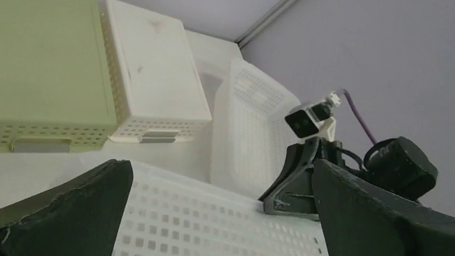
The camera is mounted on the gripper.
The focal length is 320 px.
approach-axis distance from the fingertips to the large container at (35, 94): 236 millimeters
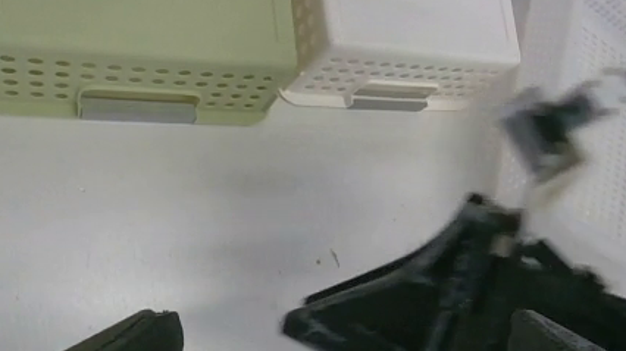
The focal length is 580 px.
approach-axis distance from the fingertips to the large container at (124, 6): 250 millimeters
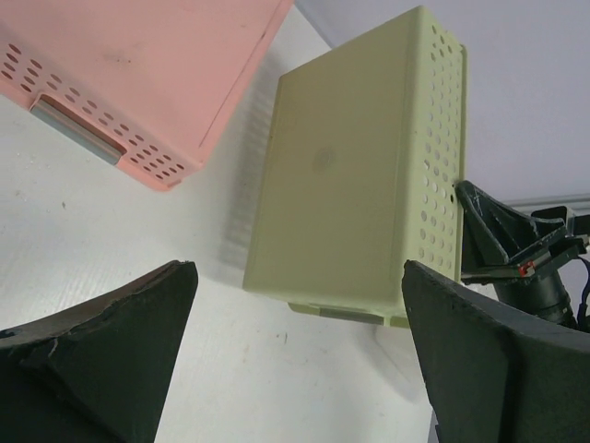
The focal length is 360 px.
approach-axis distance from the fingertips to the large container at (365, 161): 168 millimeters
